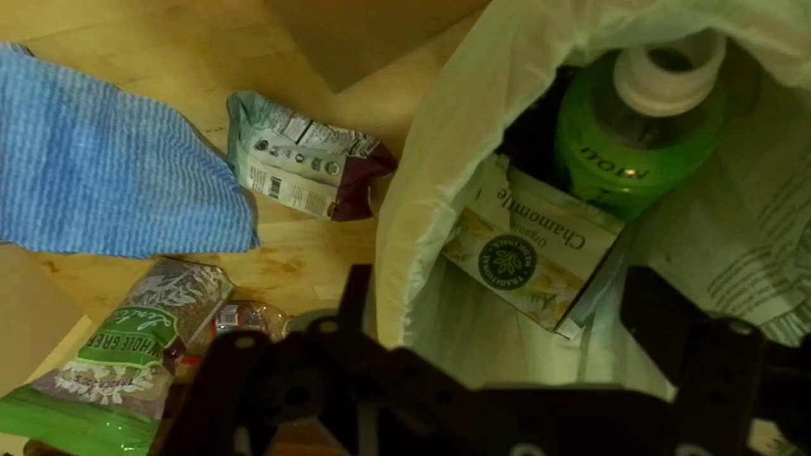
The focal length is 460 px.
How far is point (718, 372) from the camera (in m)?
0.091
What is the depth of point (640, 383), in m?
0.272
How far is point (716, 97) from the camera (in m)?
0.176
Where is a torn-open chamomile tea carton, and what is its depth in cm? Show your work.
Pixel: (530, 239)
Endpoints: (505, 299), (564, 193)
Apparent size = sqrt((564 - 505)**2 + (299 - 193)**2) = 121 px
True size ~ 6.6 cm
Distance from the camera = focal length * true size / apparent size = 460 * 6.6 / 121 = 25.1 cm
